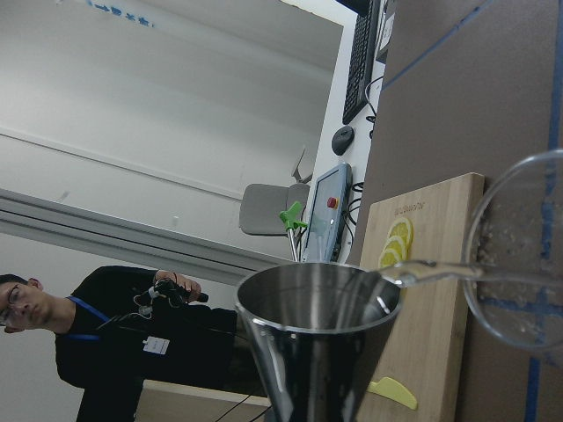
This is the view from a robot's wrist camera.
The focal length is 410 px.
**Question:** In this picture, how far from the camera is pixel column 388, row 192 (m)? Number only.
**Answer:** 0.65

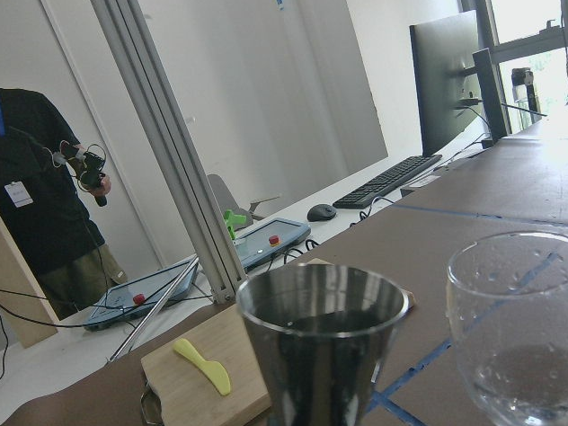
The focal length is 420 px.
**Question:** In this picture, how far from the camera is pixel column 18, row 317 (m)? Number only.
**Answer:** 1.12

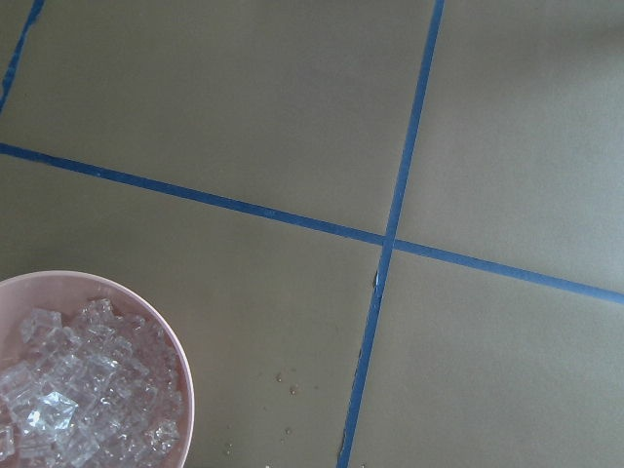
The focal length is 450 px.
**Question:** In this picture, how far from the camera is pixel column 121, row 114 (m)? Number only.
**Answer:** 0.45

